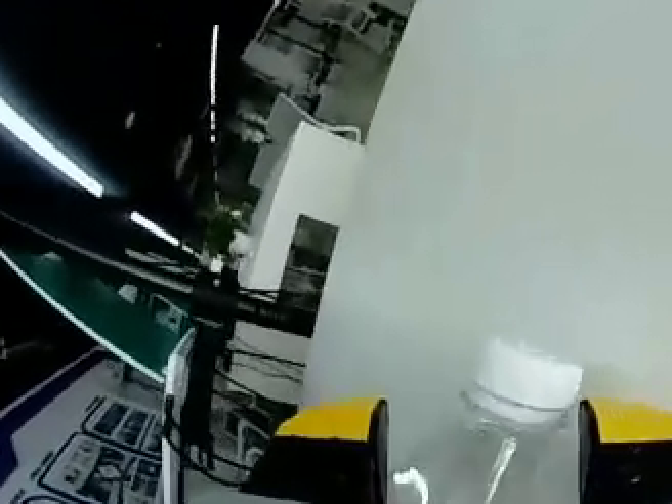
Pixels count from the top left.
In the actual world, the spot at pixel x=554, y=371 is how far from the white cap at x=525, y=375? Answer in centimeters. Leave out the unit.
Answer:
0.8
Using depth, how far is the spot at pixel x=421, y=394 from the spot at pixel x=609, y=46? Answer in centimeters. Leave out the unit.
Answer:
19.4
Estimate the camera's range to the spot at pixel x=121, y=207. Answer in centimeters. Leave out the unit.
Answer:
487.0
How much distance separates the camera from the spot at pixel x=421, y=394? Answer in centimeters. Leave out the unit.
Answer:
21.8
